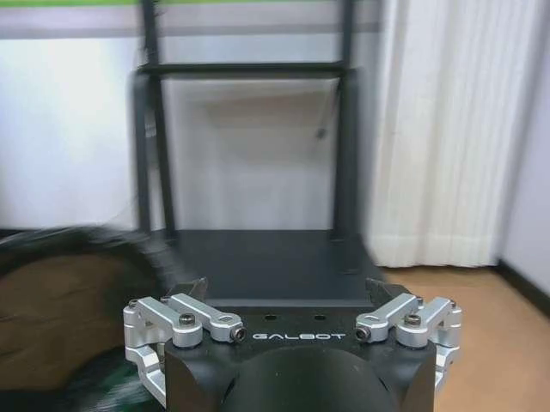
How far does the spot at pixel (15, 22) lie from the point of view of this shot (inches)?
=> 39.8 in.
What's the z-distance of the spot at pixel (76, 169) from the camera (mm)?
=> 1151 mm.
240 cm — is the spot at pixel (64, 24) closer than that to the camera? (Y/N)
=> Y.
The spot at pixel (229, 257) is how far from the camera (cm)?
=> 95.5 cm.
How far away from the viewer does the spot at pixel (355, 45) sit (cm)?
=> 89.0 cm.
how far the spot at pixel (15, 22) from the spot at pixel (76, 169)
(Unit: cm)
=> 46.2 cm.
